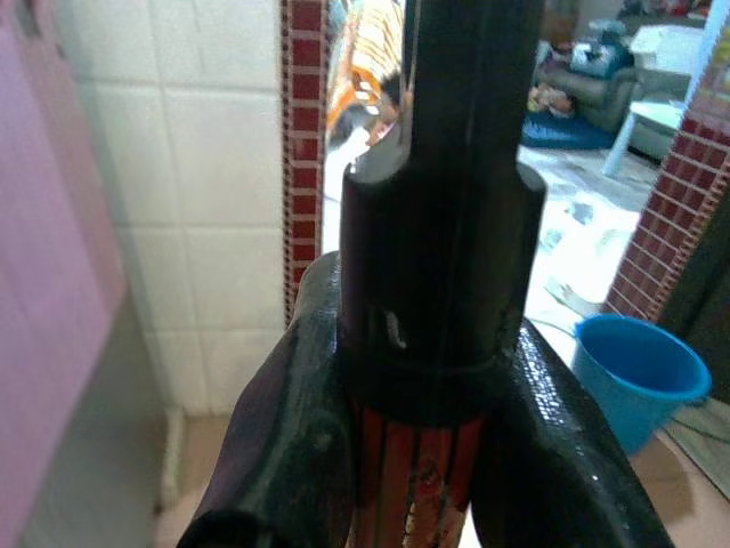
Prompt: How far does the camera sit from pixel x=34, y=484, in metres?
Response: About 0.437 metres

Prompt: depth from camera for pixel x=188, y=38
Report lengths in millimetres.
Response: About 669 millimetres

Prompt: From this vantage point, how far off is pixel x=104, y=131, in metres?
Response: About 0.721 metres

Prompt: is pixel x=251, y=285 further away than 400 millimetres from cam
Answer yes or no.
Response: Yes

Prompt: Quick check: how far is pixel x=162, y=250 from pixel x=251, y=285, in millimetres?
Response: About 170 millimetres

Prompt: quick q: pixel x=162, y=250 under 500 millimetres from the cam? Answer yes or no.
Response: No

